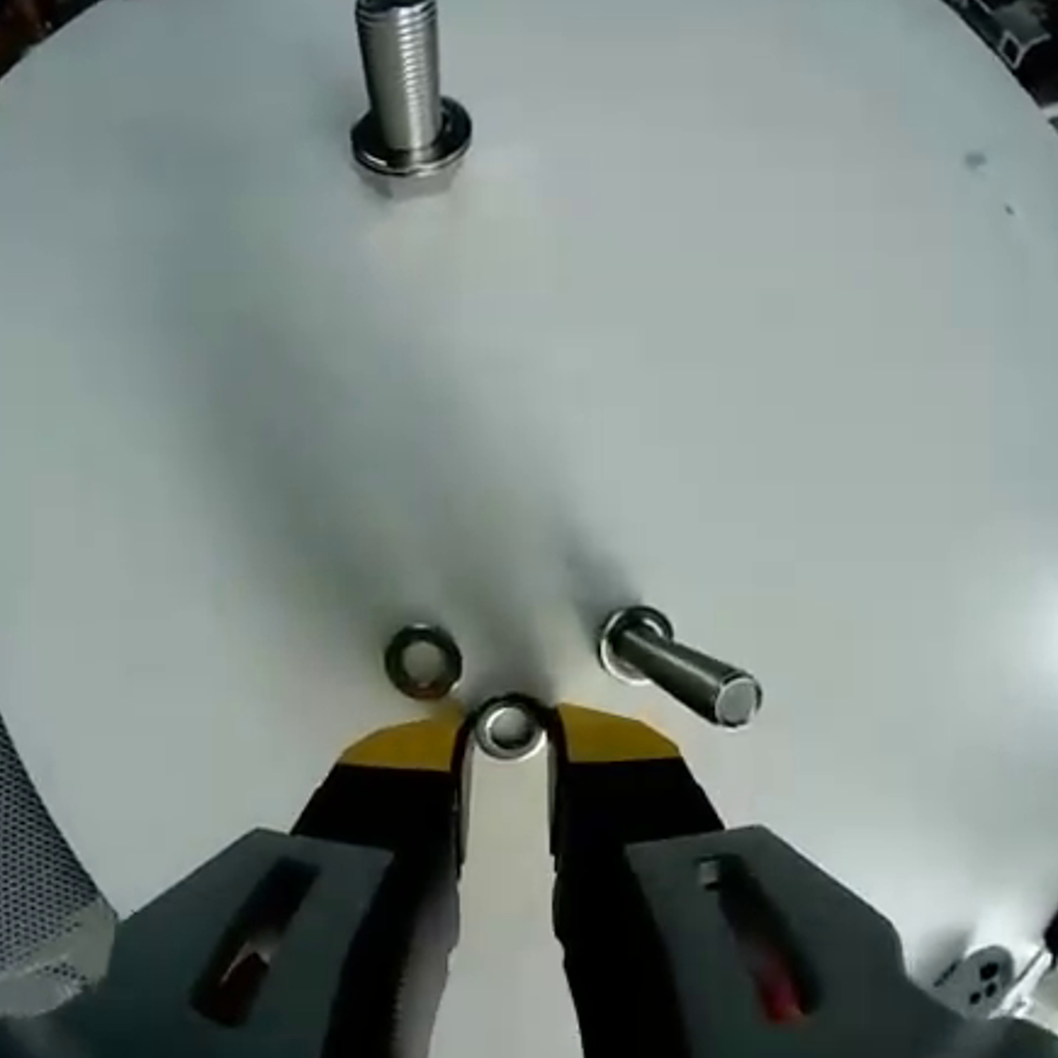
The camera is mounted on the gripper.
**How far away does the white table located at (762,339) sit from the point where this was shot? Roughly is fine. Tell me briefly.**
It's about 13cm away.

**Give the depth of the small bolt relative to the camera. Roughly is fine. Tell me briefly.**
I'd estimate 8cm.

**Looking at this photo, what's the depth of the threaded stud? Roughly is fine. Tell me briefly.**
The depth is 9cm.

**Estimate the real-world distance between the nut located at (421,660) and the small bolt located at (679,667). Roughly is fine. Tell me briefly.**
~6cm

